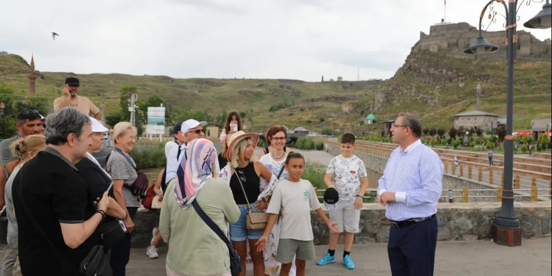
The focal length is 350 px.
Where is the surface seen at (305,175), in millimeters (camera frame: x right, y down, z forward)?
(1335, 1700, 15625)

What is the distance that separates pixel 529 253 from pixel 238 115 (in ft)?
15.1

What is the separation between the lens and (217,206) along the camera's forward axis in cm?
262

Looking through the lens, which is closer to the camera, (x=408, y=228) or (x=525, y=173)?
(x=408, y=228)

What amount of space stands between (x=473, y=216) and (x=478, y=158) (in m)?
16.5

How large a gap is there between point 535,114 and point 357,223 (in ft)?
212

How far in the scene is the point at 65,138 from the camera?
79.3 inches

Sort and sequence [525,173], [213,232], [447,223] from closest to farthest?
[213,232], [447,223], [525,173]

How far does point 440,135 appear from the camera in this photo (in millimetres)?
41562

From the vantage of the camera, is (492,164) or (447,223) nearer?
(447,223)

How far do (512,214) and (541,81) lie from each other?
91.8 metres

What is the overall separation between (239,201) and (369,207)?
255 centimetres

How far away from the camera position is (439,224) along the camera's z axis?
5445mm

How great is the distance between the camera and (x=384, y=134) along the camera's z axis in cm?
6212

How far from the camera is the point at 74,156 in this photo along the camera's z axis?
207cm

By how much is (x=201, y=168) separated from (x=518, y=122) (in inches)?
2393

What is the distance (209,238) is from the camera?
8.48 feet

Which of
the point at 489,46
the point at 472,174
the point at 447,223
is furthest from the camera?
the point at 472,174

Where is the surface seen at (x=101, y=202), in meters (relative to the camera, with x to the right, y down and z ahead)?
(-1.07, 0.40, 2.14)

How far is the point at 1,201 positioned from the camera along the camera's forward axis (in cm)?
330

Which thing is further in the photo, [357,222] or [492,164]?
[492,164]

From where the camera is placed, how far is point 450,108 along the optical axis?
247 ft

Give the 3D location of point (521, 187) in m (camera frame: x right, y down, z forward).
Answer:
(8.68, 1.76, 12.33)
